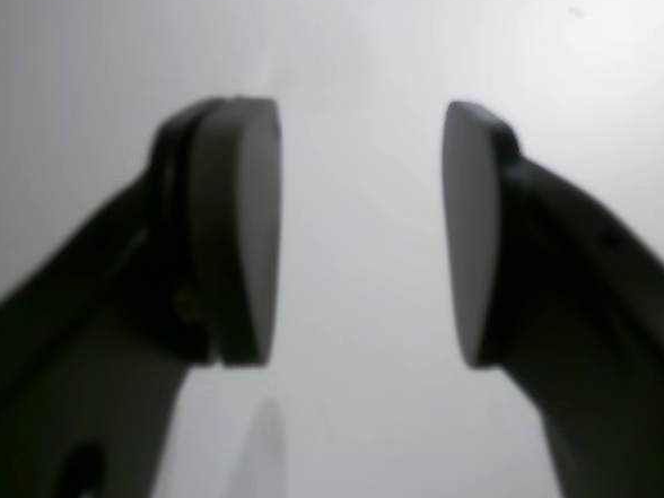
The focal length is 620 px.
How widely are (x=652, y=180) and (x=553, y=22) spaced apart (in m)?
0.072

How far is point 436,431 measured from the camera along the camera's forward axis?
216 mm

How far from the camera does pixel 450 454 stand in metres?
0.218

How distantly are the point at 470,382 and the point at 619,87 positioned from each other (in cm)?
12.6

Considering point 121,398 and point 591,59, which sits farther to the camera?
point 591,59

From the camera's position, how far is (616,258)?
7.4cm

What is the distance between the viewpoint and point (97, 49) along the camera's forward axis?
0.192 metres

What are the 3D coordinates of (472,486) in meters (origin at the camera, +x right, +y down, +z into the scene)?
(0.049, 0.081, 0.220)

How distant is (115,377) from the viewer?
3.07 inches

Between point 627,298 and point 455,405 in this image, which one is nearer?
point 627,298

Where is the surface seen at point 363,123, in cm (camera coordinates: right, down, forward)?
(1.1, -4.3, 21.0)

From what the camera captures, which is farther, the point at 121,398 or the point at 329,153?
the point at 329,153

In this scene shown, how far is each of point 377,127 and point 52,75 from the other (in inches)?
4.10

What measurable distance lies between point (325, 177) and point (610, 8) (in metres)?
0.133

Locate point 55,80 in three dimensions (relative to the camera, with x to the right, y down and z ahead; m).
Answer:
(-0.084, -0.052, 0.190)

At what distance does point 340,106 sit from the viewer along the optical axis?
208 millimetres

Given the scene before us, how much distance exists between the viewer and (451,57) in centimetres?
21.6

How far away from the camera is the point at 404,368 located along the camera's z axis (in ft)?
0.702

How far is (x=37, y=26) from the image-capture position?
0.618ft

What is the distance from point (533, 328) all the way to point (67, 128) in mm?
158

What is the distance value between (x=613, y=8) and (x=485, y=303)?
0.632ft
